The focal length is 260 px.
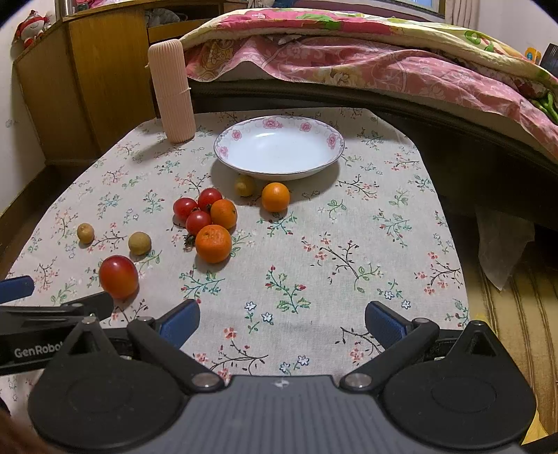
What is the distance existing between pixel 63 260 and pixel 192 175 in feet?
0.725

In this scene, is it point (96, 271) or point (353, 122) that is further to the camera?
point (353, 122)

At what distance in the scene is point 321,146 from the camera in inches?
14.58

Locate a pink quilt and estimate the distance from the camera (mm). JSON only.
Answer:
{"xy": [366, 59], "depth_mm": 331}

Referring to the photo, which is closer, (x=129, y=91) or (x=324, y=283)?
(x=324, y=283)

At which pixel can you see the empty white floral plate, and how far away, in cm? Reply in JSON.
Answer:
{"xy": [227, 138], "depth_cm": 36.5}

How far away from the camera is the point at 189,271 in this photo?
9.67 inches

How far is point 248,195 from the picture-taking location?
0.305 m

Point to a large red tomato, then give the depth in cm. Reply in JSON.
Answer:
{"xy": [119, 276], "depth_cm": 20.4}

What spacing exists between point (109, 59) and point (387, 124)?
83.9cm

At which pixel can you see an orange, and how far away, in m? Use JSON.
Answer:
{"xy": [276, 196], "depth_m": 0.279}

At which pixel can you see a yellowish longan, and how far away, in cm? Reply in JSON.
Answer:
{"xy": [244, 185], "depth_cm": 29.7}

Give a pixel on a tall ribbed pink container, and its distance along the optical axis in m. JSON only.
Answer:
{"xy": [173, 91], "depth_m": 0.343}

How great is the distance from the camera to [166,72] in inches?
12.42

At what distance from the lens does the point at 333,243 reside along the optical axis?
263 mm

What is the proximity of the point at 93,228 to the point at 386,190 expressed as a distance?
0.394 m

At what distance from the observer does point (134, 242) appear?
248mm

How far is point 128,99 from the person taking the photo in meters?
0.689

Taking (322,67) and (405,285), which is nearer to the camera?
(405,285)

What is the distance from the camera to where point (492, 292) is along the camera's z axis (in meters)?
0.507

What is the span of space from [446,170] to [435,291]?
340mm

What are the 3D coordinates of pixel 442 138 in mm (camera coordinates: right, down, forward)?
(300, -194, 392)

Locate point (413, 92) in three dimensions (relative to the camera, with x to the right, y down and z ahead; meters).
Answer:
(0.225, -0.254, 0.348)
